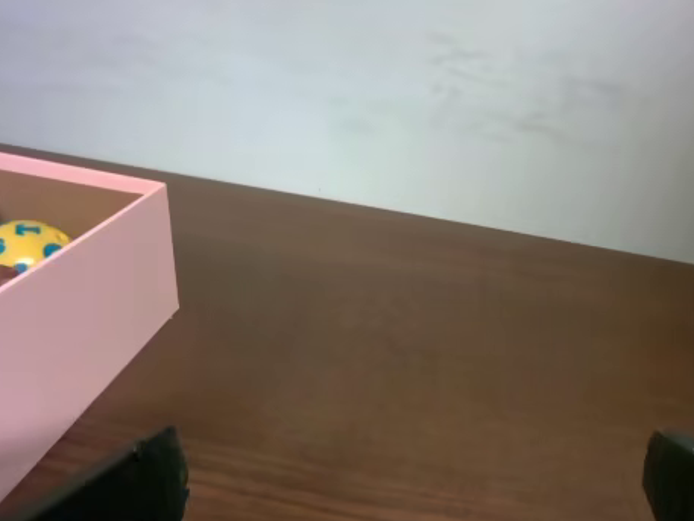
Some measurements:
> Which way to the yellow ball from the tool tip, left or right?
left
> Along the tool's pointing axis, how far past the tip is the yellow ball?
214 mm
